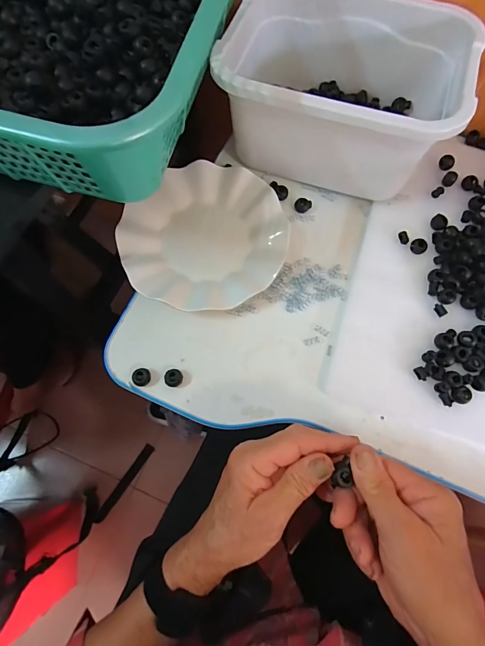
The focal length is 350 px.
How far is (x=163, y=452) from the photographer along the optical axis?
0.944 metres

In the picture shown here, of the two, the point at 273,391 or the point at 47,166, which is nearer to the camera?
the point at 47,166

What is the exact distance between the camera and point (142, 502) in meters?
0.911

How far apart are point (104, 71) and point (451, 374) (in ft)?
1.396

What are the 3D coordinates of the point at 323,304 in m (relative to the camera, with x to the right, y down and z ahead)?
(0.089, -0.020, 0.384)

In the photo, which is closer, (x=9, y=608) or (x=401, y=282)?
(x=401, y=282)

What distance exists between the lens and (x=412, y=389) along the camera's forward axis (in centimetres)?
35.1

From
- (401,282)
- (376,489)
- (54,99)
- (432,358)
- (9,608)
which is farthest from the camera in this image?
(9,608)

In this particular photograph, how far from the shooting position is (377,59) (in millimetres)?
423

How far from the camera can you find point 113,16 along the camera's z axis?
0.312 meters

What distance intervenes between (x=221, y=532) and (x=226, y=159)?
412 millimetres

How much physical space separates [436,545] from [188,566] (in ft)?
0.554

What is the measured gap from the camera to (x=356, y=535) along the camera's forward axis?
0.242 m

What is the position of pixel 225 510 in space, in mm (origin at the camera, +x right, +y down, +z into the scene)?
(-12, 134, 247)

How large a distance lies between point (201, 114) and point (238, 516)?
21.28 inches

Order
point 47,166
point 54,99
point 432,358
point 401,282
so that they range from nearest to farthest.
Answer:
point 47,166 < point 54,99 < point 432,358 < point 401,282

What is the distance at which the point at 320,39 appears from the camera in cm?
42.7

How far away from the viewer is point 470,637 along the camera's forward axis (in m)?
0.198

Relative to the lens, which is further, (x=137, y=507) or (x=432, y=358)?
(x=137, y=507)

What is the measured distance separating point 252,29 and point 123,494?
98.4 centimetres

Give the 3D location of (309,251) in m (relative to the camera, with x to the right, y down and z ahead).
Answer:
(0.078, -0.083, 0.405)

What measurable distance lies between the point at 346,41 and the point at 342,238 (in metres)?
0.241

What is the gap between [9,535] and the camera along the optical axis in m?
0.590
